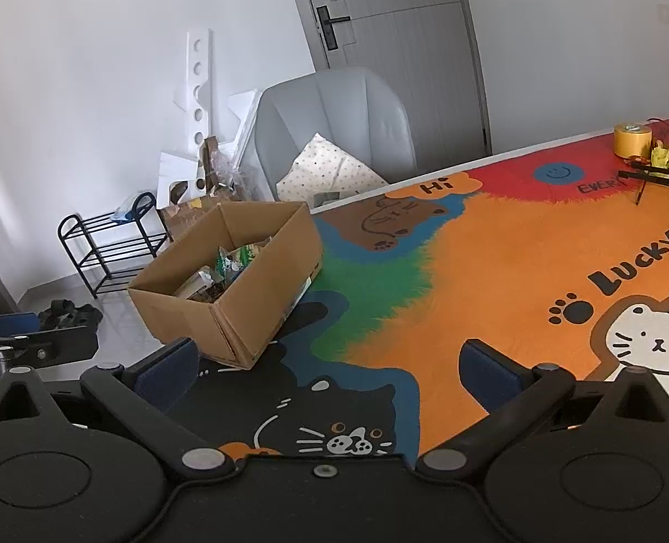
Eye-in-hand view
Need the closer of the spot at pixel (317, 162) and the spot at pixel (561, 326) to the camera.
the spot at pixel (561, 326)
Tell me the distance from the viewpoint to the spot at pixel (541, 337). Give it in cm.
36.4 cm
Distance of the spot at pixel (421, 330) from the lens? Give it in cm.
42.0 cm
quick q: the spot at pixel (666, 246) under 20 cm from the cam?
no
